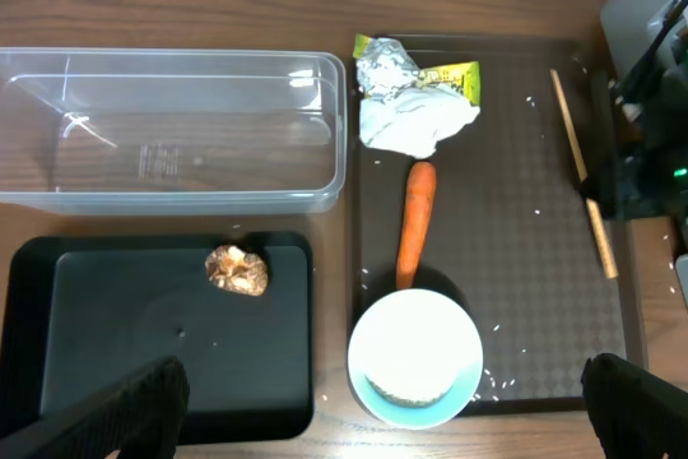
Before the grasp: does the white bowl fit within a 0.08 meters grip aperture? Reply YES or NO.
NO.
